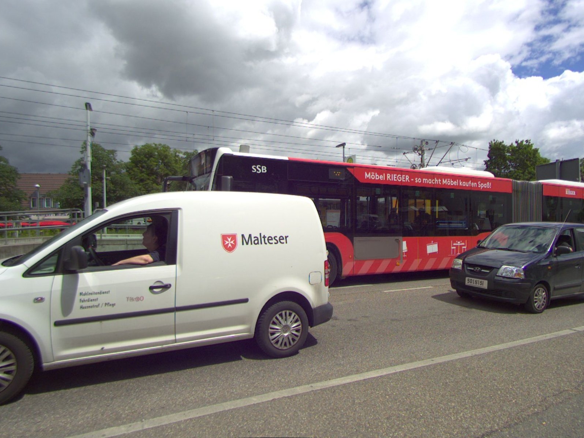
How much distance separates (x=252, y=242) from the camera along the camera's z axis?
3889 mm

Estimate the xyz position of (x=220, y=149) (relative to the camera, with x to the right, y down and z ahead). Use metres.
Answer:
(-1.42, -1.31, 7.05)

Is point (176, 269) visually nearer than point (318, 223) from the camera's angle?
Yes

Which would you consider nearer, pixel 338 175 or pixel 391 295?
pixel 391 295

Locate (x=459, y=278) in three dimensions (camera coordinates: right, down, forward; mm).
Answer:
(3221, 1107, 7071)

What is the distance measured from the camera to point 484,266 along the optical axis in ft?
21.9

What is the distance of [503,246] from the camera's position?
22.6ft

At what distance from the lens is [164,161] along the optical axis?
52.1 meters

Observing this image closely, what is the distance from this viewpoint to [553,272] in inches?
265

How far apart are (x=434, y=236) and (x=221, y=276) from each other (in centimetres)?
774

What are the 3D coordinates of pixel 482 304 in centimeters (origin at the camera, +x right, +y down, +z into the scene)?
(350, 152, 676)

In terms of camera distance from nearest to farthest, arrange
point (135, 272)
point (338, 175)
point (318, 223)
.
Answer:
point (135, 272), point (318, 223), point (338, 175)

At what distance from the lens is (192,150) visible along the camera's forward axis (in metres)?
31.6

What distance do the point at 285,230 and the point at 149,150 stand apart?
5333 cm

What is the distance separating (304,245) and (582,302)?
21.0 feet

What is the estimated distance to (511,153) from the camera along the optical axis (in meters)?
56.9

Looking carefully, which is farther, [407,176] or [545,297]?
[407,176]

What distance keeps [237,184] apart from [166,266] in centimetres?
108

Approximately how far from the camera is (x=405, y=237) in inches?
367

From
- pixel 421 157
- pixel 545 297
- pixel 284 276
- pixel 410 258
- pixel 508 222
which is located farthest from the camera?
pixel 421 157

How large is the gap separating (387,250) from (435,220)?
211 cm

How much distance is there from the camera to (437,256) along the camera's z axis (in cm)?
987

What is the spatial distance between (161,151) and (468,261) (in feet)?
167
